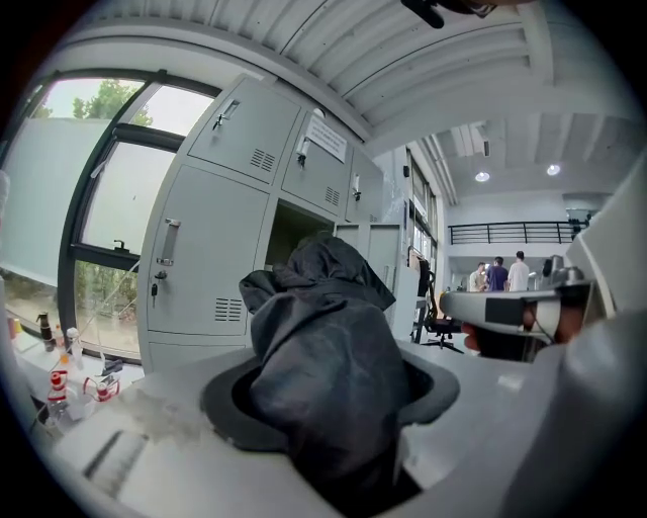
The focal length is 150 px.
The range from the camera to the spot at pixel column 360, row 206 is 69.2 cm.
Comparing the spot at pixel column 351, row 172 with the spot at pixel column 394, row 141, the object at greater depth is the spot at pixel column 394, row 141.
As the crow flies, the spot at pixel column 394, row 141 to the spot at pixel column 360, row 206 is 127.5 cm.
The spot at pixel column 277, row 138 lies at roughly 42.6 cm from the camera.
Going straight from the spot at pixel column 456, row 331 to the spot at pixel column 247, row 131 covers 252.2 cm.
